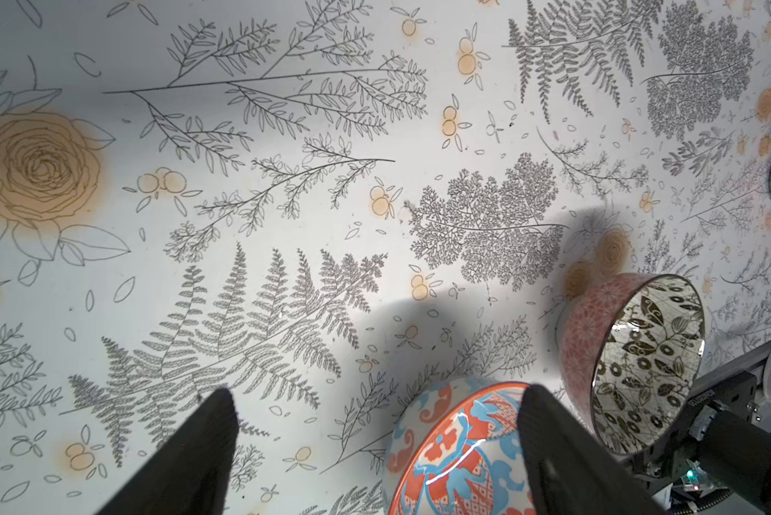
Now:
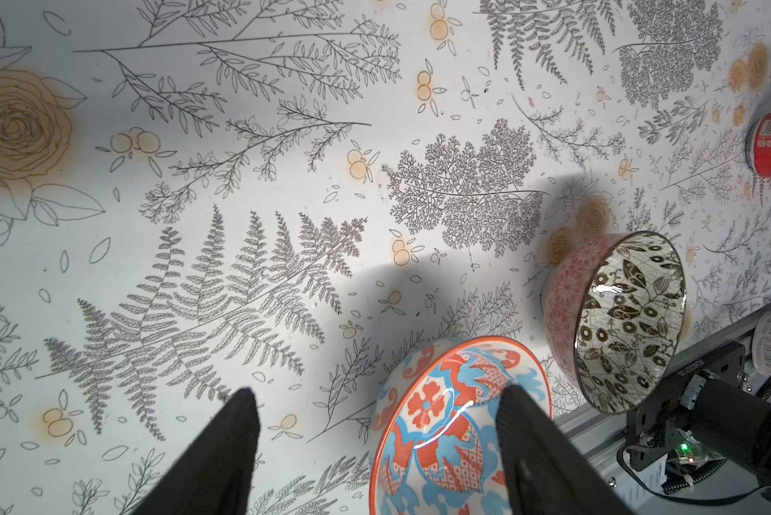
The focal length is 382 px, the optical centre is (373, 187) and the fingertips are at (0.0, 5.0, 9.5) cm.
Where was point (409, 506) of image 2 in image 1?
out of view
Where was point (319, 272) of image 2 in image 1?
[338, 307]
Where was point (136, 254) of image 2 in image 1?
[159, 293]
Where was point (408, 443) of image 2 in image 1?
[419, 477]
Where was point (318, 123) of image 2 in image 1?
[342, 160]
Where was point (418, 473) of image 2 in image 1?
[428, 506]
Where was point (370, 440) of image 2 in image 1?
[382, 472]
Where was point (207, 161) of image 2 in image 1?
[231, 200]
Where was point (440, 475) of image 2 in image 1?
[450, 508]
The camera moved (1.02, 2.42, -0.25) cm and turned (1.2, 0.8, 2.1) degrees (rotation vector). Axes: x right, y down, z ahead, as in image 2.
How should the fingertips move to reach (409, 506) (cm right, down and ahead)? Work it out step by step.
Same point in image 1: out of view, so can't triangulate
Depth ≈ 22.7 cm
Right of the camera ≈ 2.2 cm
Down from the camera ≈ 17.8 cm
From the fingertips = (right, down, depth) - fingertips = (2.2, 17.8, 22.7) - (0.0, 5.0, 9.5) = (2.2, 12.8, 13.2) cm
Would closing now pinch that exact spot? no
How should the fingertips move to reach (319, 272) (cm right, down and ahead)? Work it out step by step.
Same point in image 1: (338, 307)
Lens distortion: small
Corrected for the turn = (338, 307) rotated by (-1.2, -0.8, -2.1) degrees = (337, 317)
Disparity in y = 317 - 272 = 45 px
Pixels from centre = 317 - 187 = 130 px
Depth = (focal length * move down - pixels from centre * move ahead) / disparity = (382 * 2.42 - 130 * (-0.25)) / 45 = (924.44 - (-32.5)) / 45 = 956.94 / 45 = 21.3 cm
Right of the camera ≈ -3.0 cm
Down from the camera ≈ 4.4 cm
From the fingertips = (right, down, depth) - fingertips = (-3.0, 4.4, 21.3) - (0.0, 5.0, 9.5) = (-3.0, -0.6, 11.8) cm
Would closing now pinch that exact spot? no
